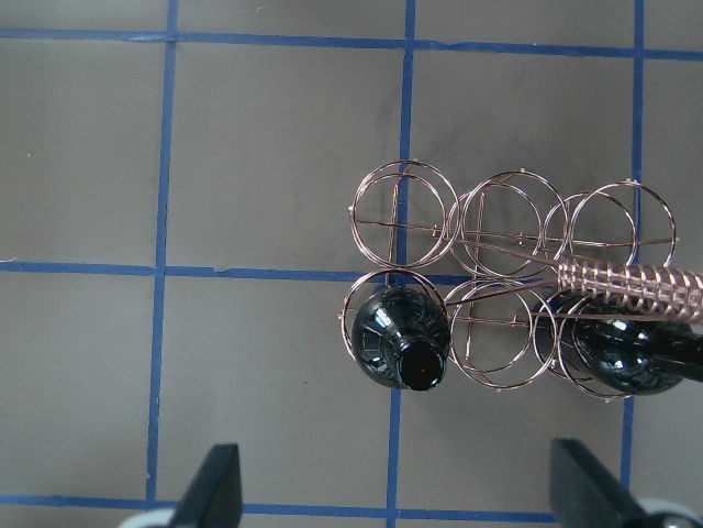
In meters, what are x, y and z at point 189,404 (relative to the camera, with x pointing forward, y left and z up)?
(0.517, 0.172, -0.146)

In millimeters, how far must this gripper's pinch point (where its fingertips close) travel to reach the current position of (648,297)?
119

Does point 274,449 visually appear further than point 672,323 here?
Yes

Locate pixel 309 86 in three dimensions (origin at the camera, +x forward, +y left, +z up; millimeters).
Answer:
(518, 50, 178)

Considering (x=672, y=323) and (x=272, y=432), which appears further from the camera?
(x=272, y=432)

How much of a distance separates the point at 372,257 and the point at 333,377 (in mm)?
130

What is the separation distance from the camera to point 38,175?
1.693ft

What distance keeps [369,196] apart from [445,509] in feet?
1.083

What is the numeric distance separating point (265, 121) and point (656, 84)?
40.4 cm

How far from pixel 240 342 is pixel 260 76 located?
272 millimetres

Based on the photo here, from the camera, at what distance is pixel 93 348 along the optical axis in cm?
51.6

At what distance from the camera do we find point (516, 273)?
1.699 feet

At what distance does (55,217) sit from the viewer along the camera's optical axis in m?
0.516

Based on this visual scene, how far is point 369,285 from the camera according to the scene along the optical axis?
519 millimetres

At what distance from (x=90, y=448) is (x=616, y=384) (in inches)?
19.47

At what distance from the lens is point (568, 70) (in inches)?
20.48

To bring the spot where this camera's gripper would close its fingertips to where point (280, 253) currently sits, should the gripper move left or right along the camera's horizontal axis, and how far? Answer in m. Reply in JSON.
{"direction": "left", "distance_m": 0.090}

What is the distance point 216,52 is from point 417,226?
0.271 meters

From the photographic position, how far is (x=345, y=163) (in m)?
0.519

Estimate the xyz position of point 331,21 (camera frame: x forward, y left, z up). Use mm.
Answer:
(518, 28, 244)

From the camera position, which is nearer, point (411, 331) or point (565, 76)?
point (411, 331)

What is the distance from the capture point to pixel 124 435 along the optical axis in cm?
51.7

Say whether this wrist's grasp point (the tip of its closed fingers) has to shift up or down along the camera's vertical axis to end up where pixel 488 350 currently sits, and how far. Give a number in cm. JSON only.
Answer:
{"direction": "down", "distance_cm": 3.1}

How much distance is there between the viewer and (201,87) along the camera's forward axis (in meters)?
0.517

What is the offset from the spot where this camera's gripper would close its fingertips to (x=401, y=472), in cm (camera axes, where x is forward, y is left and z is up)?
(35.9, -3.4, -15.6)
